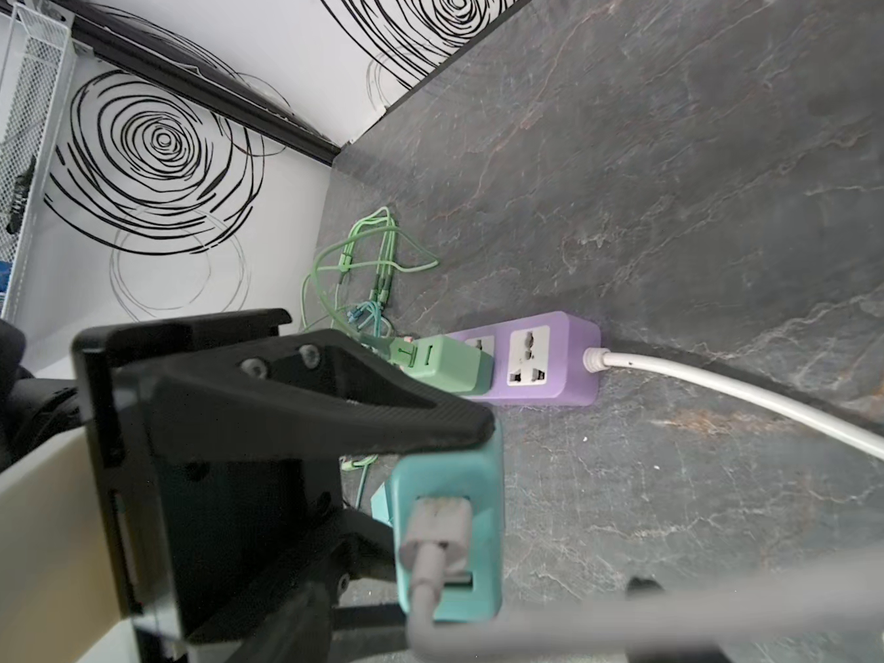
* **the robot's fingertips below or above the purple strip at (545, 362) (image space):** below
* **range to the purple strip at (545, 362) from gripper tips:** 0.177 m
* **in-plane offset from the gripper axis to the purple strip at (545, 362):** right by 0.045 m and down by 0.036 m
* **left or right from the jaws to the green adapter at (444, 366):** left
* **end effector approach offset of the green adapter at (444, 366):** 0.176 m
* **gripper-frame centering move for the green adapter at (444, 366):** left by 0.015 m and down by 0.042 m
